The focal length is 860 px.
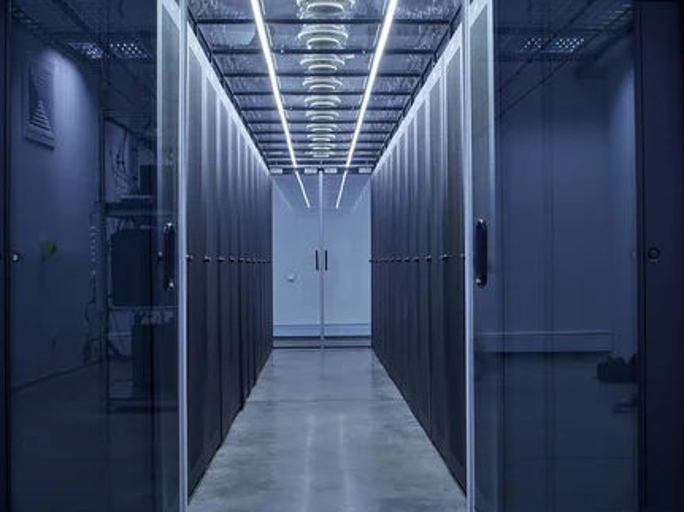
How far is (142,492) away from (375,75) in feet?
14.6

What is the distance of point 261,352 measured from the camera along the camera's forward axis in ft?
34.7

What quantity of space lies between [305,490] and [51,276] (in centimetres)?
204

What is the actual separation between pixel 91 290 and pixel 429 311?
10.3ft

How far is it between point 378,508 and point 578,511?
1.18 meters

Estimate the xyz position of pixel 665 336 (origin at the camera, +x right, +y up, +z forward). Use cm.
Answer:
(141, -35, 375)

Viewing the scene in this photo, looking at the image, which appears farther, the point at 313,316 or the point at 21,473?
the point at 313,316

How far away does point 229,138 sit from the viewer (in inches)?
272

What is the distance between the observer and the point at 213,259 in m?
5.85

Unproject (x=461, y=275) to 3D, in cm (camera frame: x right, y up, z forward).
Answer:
(67, -11, 482)

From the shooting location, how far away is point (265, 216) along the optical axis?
11.8 m

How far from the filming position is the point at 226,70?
23.1 ft

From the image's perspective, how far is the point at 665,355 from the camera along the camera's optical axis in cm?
375

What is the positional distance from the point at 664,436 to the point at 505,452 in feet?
2.27

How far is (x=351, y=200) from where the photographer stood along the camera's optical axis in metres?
15.5

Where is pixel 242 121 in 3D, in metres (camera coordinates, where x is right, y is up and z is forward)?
(-1.00, 1.35, 8.59)

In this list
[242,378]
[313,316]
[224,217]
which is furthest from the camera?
[313,316]

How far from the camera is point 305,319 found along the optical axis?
1561 cm

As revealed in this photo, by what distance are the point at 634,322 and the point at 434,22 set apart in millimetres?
2768

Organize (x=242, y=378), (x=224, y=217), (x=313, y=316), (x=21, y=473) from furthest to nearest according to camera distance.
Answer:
(x=313, y=316) > (x=242, y=378) > (x=224, y=217) > (x=21, y=473)

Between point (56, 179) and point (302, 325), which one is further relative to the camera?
point (302, 325)

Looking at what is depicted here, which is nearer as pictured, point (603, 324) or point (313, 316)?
point (603, 324)

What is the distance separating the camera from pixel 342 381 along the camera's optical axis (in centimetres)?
973
